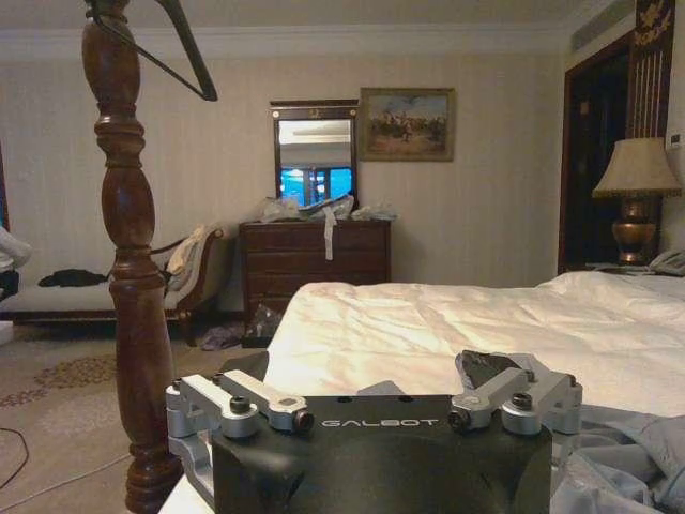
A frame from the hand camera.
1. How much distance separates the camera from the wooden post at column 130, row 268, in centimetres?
70.3 cm
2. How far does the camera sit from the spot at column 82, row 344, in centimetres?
311.8 cm
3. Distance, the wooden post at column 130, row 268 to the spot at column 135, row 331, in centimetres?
10.8 cm
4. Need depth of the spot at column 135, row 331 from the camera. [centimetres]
71.3 cm
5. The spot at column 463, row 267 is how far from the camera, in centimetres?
383.4 cm
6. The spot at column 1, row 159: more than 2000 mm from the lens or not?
Yes
